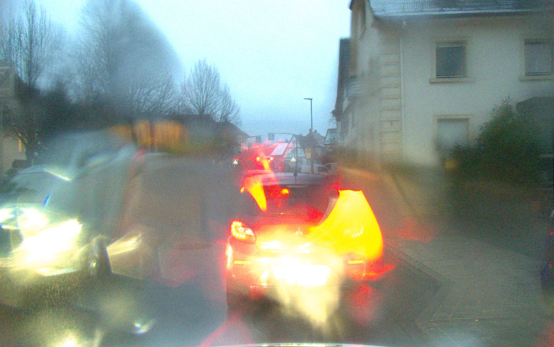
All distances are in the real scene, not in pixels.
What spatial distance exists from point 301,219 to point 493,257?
437cm

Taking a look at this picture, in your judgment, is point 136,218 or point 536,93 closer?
point 136,218

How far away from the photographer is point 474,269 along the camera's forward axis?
6952mm

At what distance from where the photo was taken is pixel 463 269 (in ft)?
23.0

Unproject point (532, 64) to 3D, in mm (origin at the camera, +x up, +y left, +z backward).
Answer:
(3627, -8968, -16675)

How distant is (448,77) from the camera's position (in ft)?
54.6

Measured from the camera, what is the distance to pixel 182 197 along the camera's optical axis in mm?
25226

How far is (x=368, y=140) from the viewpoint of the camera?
2029 cm

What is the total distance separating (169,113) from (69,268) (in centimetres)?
2484

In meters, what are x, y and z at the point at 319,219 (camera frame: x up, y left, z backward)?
(-0.48, -0.40, -4.89)

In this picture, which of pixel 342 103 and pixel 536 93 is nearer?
pixel 536 93

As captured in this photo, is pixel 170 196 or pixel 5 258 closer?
pixel 5 258

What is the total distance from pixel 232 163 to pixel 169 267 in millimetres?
65162

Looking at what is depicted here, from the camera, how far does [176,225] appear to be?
1265 cm

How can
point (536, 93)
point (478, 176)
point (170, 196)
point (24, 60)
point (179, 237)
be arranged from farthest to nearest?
point (170, 196)
point (536, 93)
point (478, 176)
point (24, 60)
point (179, 237)

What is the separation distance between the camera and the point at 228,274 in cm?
480

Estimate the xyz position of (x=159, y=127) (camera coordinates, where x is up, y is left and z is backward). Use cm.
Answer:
(260, 769, -2943)

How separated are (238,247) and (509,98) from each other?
14789mm

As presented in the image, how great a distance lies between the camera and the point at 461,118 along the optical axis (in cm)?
1661

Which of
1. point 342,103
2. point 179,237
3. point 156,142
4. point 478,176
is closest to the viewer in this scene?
point 179,237

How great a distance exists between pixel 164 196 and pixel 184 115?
984 cm

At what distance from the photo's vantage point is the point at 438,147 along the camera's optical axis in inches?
652

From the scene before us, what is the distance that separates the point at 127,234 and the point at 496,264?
6.01 m
